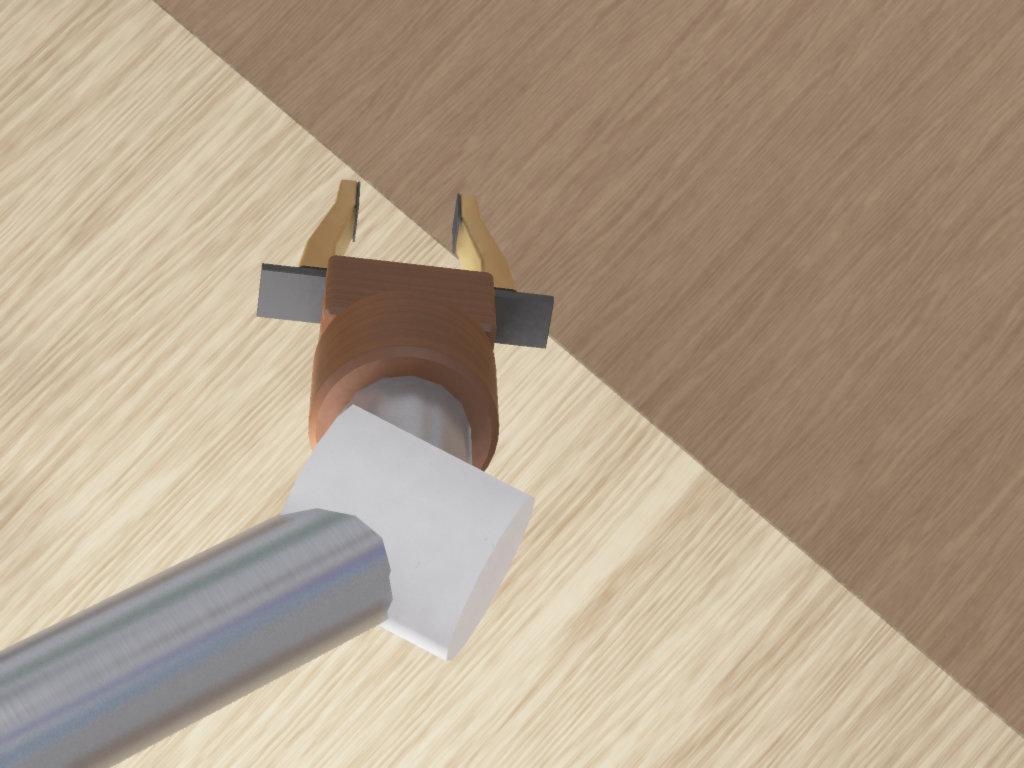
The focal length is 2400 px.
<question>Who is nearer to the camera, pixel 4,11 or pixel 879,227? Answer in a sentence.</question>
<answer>Pixel 4,11 is closer to the camera.</answer>
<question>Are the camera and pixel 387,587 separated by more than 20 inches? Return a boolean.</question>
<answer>true</answer>
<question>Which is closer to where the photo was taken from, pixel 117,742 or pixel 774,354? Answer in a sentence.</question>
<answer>That would be pixel 117,742.</answer>
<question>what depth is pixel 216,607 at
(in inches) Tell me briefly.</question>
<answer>Around 32.0 inches.</answer>
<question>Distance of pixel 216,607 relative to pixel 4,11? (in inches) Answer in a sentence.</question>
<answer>I get 29.1 inches.</answer>
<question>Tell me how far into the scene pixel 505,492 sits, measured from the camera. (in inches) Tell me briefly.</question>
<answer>Approximately 33.8 inches.</answer>
